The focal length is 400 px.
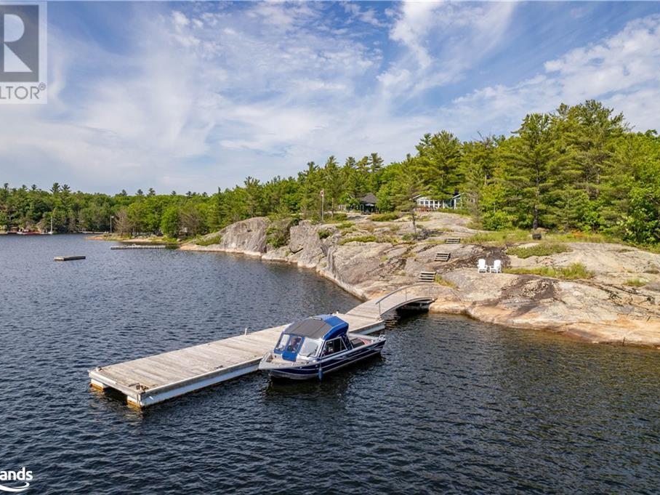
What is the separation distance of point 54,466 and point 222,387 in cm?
1004

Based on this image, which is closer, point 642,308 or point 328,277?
point 642,308

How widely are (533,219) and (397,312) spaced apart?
112 feet

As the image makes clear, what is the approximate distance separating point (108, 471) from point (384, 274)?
4472 cm

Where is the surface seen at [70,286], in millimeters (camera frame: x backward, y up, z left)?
(-59975, -5816, 39043)

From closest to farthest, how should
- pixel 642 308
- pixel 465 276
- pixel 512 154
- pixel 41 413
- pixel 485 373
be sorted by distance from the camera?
1. pixel 41 413
2. pixel 485 373
3. pixel 642 308
4. pixel 465 276
5. pixel 512 154

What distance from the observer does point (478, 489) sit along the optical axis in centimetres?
1649

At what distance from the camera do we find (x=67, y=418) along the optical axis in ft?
72.0

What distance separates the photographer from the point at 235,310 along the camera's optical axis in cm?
4666

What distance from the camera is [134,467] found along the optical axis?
1778cm

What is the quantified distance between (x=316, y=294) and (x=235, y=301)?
38.4 feet

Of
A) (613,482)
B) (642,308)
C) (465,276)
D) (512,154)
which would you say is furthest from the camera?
(512,154)

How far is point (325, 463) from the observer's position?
60.6 feet

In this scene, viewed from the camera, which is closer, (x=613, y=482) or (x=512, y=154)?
(x=613, y=482)

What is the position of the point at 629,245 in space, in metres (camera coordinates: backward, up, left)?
(-49.75, 0.25, -37.71)

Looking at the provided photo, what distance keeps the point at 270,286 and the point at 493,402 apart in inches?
1731

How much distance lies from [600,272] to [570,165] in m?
29.0

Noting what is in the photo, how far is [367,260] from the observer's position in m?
62.6

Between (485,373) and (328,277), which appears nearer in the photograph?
(485,373)

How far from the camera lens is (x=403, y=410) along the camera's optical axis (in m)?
23.3

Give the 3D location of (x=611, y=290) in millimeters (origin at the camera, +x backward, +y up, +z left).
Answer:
(-40208, -4373, -28622)

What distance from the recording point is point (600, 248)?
47874 millimetres

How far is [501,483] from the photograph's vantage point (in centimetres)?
1686
